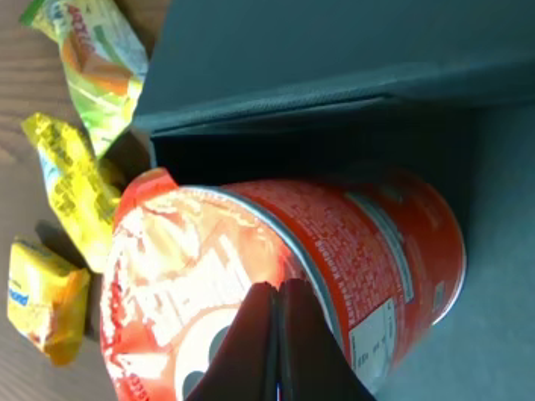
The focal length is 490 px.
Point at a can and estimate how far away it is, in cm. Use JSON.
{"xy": [358, 232], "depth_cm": 11.9}
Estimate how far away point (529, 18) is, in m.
0.092
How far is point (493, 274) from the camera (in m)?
0.168
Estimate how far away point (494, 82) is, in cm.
10.7
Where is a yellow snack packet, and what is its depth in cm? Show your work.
Location: (49, 283)
Opposite edges: (41, 350), (51, 253)
Apparent size = sqrt((51 - 41)^2 + (350 - 253)^2) = 98 px
True size ≈ 5.5 cm
Depth = focal length * true size / apparent size = 490 * 5.5 / 98 = 27.5 cm
